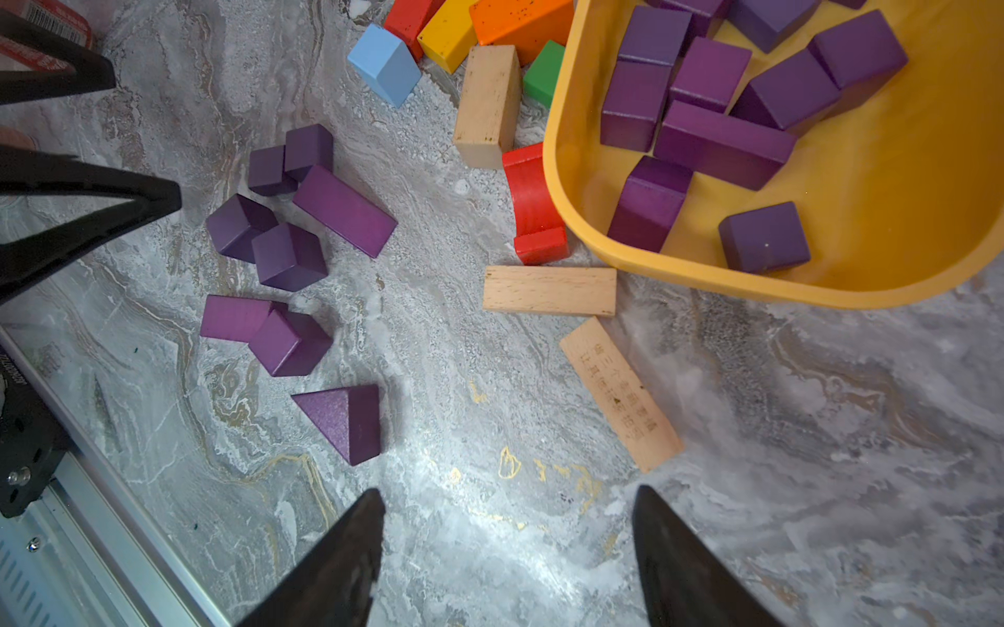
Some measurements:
Q: i need the depth for the storage bin located at (706, 281)
a. 35.9 centimeters b. 21.9 centimeters c. 13.3 centimeters d. 8.1 centimeters
A: c
Q: What is the longest measurement of the tan block located at (548, 290)?
a. 3.5 centimeters b. 7.4 centimeters c. 1.7 centimeters
A: b
Q: What is the distance between the camera and the tan block located at (548, 290)?
a. 33.2 centimeters b. 19.9 centimeters
A: b
